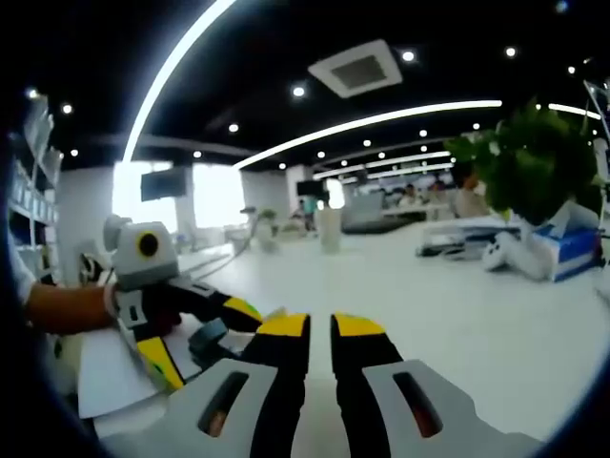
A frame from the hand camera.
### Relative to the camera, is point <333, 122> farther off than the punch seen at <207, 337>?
yes

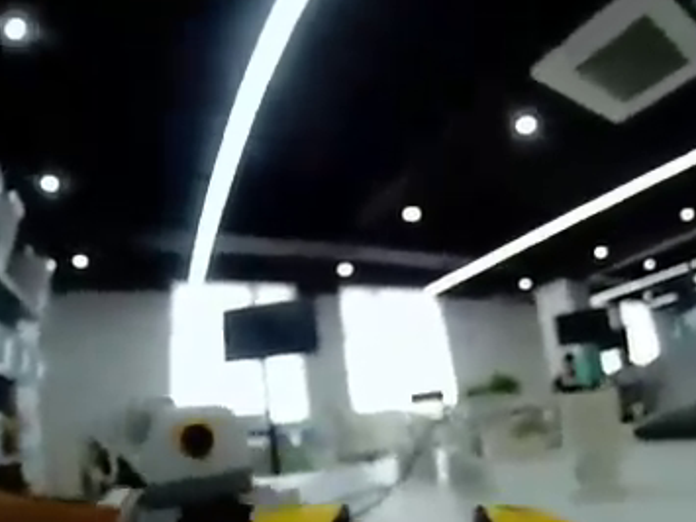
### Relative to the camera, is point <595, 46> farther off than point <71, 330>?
no

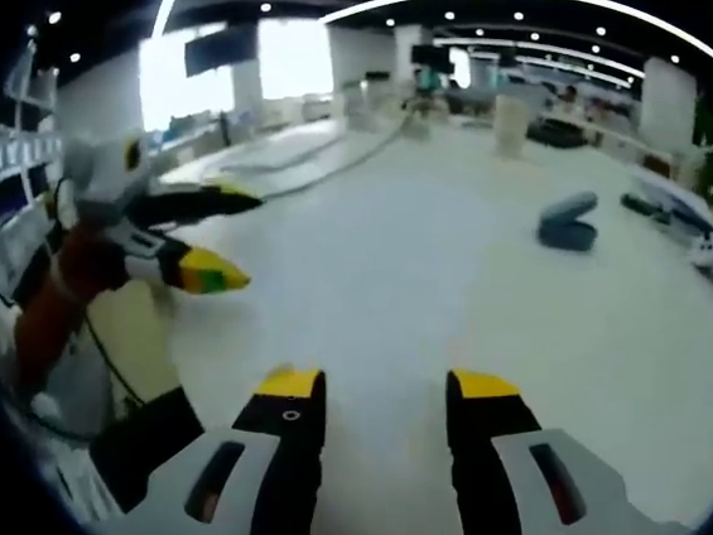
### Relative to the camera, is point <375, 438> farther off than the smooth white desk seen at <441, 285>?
no

